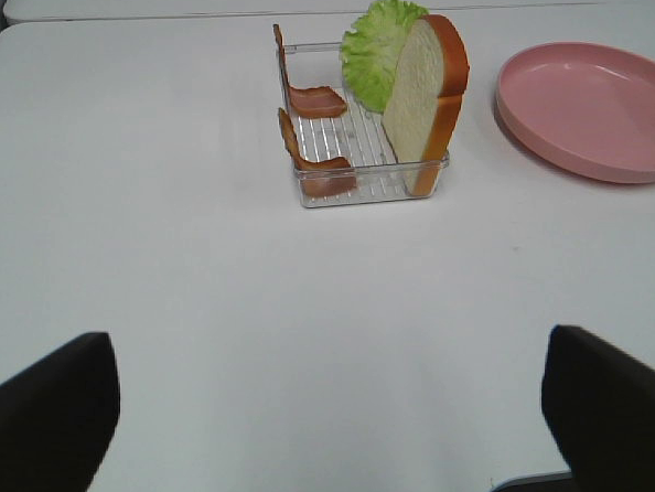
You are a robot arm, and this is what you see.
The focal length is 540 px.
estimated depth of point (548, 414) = 121mm
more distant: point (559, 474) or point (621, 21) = Point (621, 21)
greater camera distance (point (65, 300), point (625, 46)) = Point (625, 46)
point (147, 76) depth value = 589mm
